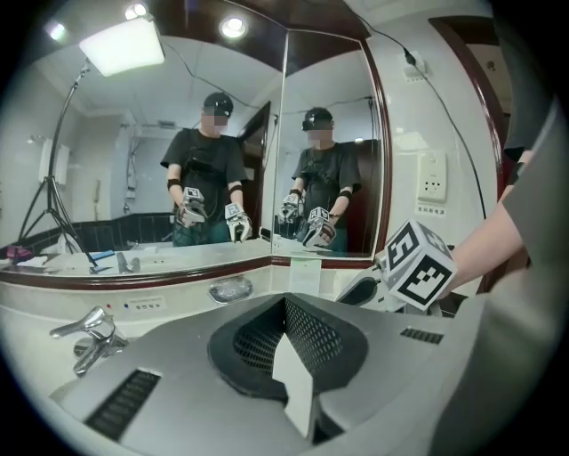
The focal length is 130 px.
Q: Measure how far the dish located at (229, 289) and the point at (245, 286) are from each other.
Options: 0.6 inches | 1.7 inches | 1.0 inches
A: 1.7 inches
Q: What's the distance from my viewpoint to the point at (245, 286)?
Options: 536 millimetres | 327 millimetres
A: 327 millimetres
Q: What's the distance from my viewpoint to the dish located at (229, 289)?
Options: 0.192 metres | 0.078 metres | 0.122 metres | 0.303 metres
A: 0.303 metres
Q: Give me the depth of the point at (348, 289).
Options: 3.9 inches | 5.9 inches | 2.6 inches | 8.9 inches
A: 8.9 inches
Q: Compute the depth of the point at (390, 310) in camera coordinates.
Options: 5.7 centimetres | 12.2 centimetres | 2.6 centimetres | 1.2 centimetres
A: 12.2 centimetres
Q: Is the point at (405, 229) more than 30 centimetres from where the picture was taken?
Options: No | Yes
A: No
